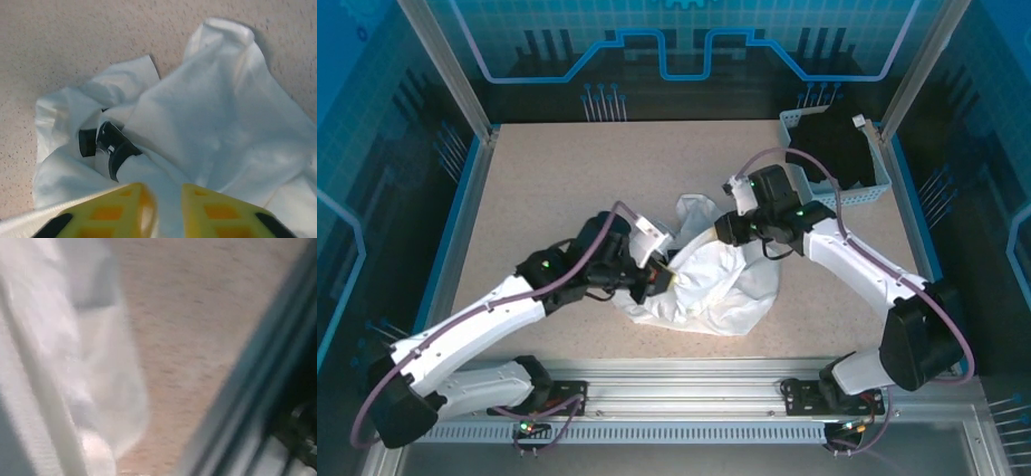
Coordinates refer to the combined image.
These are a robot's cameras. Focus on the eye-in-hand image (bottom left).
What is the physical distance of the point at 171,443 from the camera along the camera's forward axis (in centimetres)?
35.0

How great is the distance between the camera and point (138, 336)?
1.211 feet

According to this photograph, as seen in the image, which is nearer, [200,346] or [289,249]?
[200,346]

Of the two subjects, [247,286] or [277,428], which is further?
[247,286]

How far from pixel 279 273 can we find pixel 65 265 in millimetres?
243

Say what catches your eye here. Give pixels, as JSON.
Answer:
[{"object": "cloth", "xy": [31, 320]}]

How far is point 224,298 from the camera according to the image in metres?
0.435

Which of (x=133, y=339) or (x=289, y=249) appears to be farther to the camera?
(x=289, y=249)

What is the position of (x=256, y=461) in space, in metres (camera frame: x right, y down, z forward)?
(0.078, 0.085, 0.387)

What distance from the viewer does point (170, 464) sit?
343 millimetres

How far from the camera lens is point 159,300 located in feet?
1.292

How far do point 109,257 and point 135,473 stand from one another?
0.172 metres

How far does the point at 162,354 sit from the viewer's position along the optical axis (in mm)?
375

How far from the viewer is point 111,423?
0.322m

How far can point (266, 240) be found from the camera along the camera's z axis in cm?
49.8

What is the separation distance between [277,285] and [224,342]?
106 millimetres

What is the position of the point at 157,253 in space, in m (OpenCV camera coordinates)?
(-0.002, -0.090, 0.412)

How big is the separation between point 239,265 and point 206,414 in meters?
0.163
